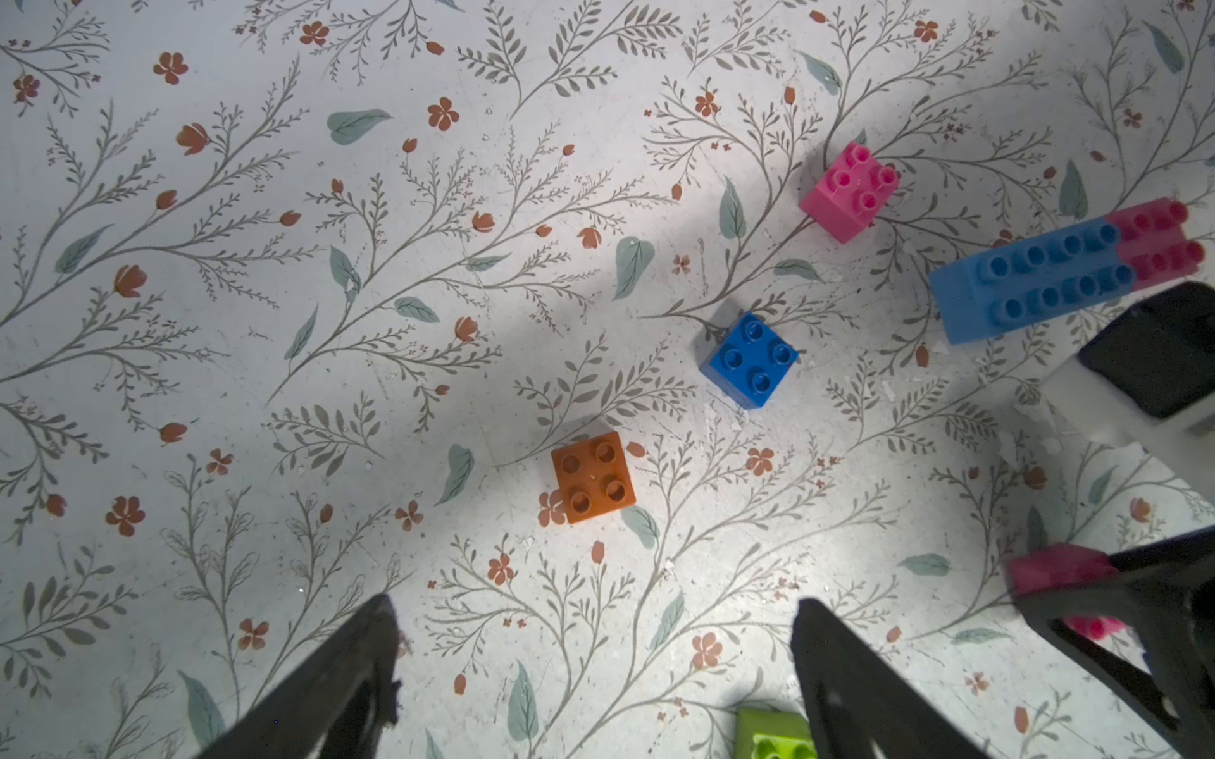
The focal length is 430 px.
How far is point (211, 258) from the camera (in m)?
0.212
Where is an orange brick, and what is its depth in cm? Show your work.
Pixel: (593, 476)
Edges: (558, 488), (628, 468)
Apparent size = sqrt((628 - 558)^2 + (488 - 468)^2) = 73 px
Physical size ≈ 3.2 cm
Distance from the camera = focal length * physical size / apparent size = 430 * 3.2 / 73 = 18.8 cm
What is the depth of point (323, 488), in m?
0.202
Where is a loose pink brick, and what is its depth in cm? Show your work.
Pixel: (850, 190)
Edges: (825, 172), (877, 214)
Apparent size = sqrt((877 - 825)^2 + (214 - 172)^2) = 67 px
Physical size ≈ 3.1 cm
Distance from the camera = focal length * physical size / apparent size = 430 * 3.1 / 67 = 19.9 cm
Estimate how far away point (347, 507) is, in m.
0.202
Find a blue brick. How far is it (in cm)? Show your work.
Pixel: (749, 358)
Edges: (727, 394), (775, 333)
Apparent size = sqrt((775 - 727)^2 + (394 - 333)^2) = 78 px
Physical size ≈ 3.5 cm
Distance from the camera = focal length * physical size / apparent size = 430 * 3.5 / 78 = 19.3 cm
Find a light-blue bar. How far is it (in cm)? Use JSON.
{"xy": [1033, 282], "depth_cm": 16.8}
